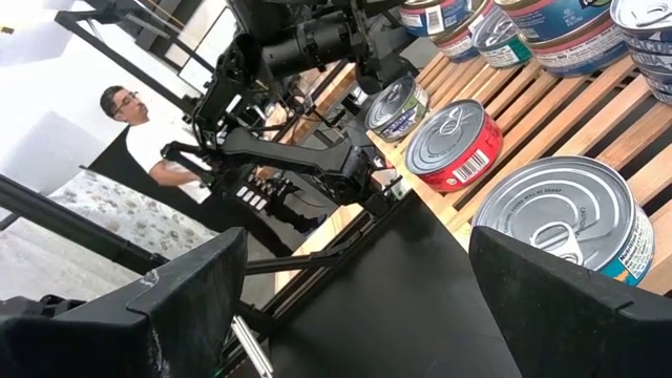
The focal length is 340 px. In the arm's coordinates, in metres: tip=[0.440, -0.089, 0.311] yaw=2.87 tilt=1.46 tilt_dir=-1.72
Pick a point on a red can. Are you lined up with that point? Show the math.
Red can: pixel (454, 144)
Spot straight below the gripper: below the image
Offset right in the image: about 0.033 m
Offset up in the image: about 0.191 m
Image right, in the arm's axes = (cos(yaw), sin(yaw)) = (cos(2.87), sin(2.87)) = (-0.963, 0.268)
Image up, in the arm's axes = (-sin(yaw), cos(yaw)) = (-0.268, -0.963)
Move = offset right * image right + offset up * image up = 0.033 * (-0.963, 0.268) + 0.191 * (-0.268, -0.963) = (-0.083, -0.175) m
New position = tip + move = (0.440, -0.089) + (-0.083, -0.175) = (0.357, -0.264) m
Distance to move = sqrt((-0.083)^2 + (-0.175)^2) = 0.194 m
Lined up (within 0.02 m)? 0.194 >= 0.02, so no
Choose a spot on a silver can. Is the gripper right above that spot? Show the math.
Silver can: pixel (562, 211)
Spot straight below the gripper: below the image
Offset right in the image: about 0.055 m
Offset up in the image: about 0.070 m
Image right, in the arm's axes = (cos(yaw), sin(yaw)) = (cos(2.87), sin(2.87)) = (-0.963, 0.268)
Image up, in the arm's axes = (-sin(yaw), cos(yaw)) = (-0.268, -0.963)
Move = offset right * image right + offset up * image up = 0.055 * (-0.963, 0.268) + 0.070 * (-0.268, -0.963) = (-0.072, -0.053) m
New position = tip + move = (0.440, -0.089) + (-0.072, -0.053) = (0.368, -0.142) m
Distance to move = sqrt((-0.072)^2 + (-0.053)^2) = 0.089 m
Lined up (within 0.02 m)? 0.089 >= 0.02, so no
